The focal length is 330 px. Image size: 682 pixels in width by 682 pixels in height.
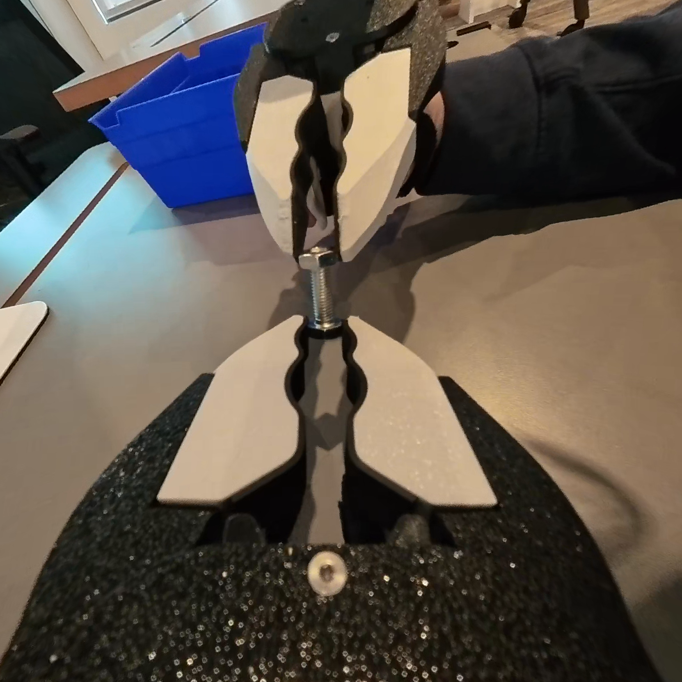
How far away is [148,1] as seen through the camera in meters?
2.871

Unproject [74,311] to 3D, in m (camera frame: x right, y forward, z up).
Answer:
(-0.251, 0.299, 0.028)

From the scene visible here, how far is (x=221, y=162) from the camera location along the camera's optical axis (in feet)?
1.083

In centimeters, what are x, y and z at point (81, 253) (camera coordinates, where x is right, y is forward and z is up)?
(-30.4, 37.2, 10.2)

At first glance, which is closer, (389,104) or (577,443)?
(389,104)

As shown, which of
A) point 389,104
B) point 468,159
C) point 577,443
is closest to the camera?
point 389,104

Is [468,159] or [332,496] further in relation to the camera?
[468,159]

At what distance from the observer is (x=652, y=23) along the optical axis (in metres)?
0.184

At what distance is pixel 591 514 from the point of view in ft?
0.431

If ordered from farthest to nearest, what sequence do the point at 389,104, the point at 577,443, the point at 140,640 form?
1. the point at 577,443
2. the point at 389,104
3. the point at 140,640

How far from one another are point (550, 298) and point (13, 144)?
117.8 centimetres

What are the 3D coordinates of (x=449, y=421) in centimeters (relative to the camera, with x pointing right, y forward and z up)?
(2.6, 8.2, -2.0)

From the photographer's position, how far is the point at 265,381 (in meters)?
0.092

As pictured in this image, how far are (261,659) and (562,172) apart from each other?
272mm

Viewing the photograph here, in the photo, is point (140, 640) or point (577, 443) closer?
point (140, 640)

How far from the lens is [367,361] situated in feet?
0.334

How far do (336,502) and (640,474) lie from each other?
0.123 meters

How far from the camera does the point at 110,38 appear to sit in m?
3.028

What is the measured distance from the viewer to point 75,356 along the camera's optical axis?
258mm

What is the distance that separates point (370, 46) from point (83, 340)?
0.290 m

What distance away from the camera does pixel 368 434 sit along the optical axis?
0.077 metres

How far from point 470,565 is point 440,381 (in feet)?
0.162

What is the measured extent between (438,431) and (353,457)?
0.072 feet
